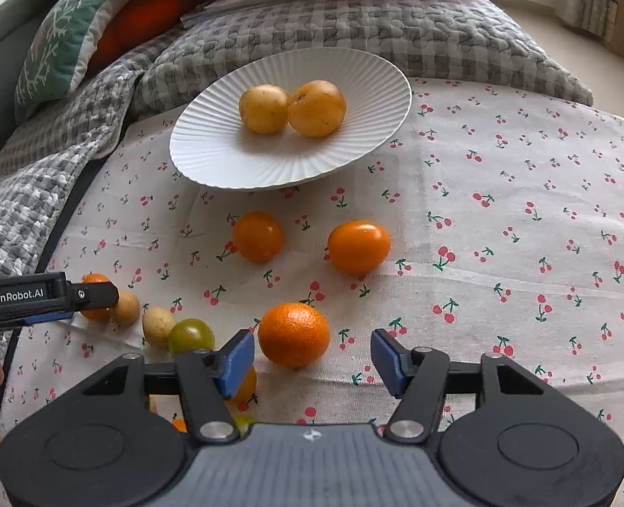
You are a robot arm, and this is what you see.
Operator: How far is the spot at [47, 298] from where the picture was taken?
[a] 13 centimetres
[b] 4 centimetres
[c] 7 centimetres
Robot: [a]
Operator: How far is the spot at [480, 11] from where the picture was taken?
[a] 27 centimetres
[b] 14 centimetres
Robot: [a]
Operator: How far is the spot at [225, 243] from where the picture was taken?
[a] 24 centimetres
[b] 49 centimetres
[c] 11 centimetres
Robot: [a]
Operator: How far is the spot at [542, 353] from where the picture was taken?
[a] 7 centimetres
[b] 2 centimetres
[c] 15 centimetres
[d] 3 centimetres
Robot: [c]
Operator: How far is the spot at [378, 60] from where the picture was taken?
[a] 43 centimetres
[b] 26 centimetres
[c] 16 centimetres
[d] 72 centimetres
Robot: [b]
Operator: How far is the spot at [569, 352] from where the picture was taken?
[a] 15 centimetres
[b] 10 centimetres
[c] 6 centimetres
Robot: [a]
Operator: The spot at [540, 371] — depth?
[a] 60 centimetres
[b] 30 centimetres
[c] 15 centimetres
Robot: [c]
